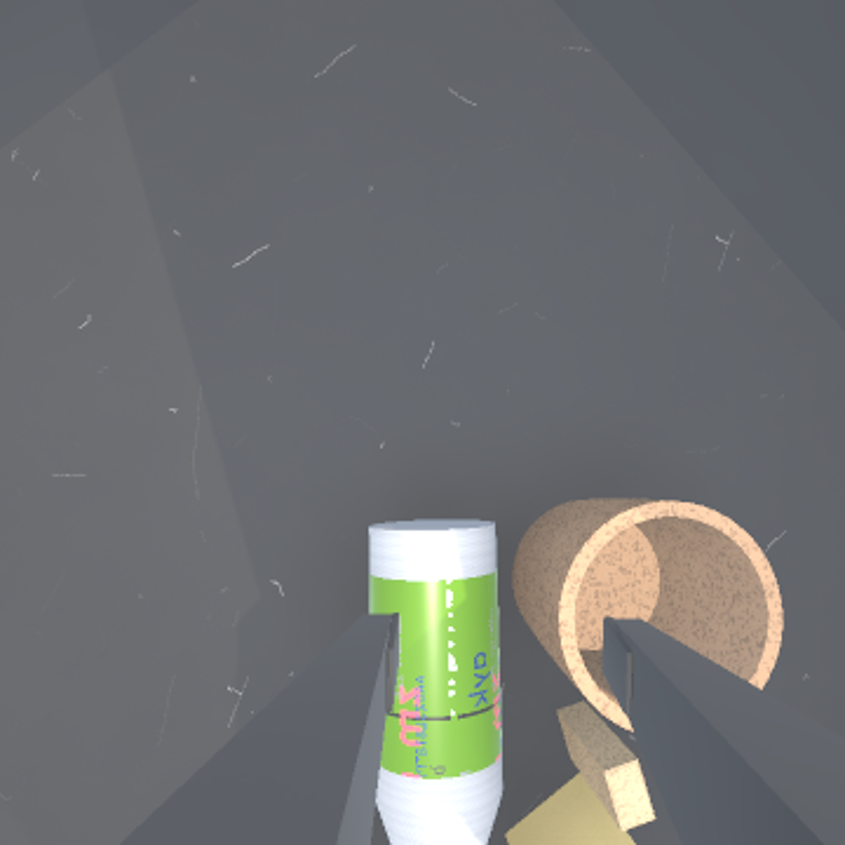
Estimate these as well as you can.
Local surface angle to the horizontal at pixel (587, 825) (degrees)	90°
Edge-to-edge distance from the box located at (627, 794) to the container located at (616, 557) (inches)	0.5 inches
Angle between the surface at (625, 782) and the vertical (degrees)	89°
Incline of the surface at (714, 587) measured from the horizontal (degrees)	88°
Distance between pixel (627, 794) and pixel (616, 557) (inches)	3.1 inches
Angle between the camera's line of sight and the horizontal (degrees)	84°
